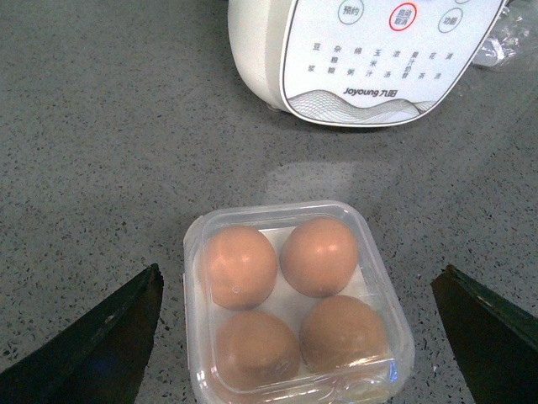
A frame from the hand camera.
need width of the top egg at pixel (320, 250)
1.5 in
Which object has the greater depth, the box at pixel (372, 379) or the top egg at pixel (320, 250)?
The top egg
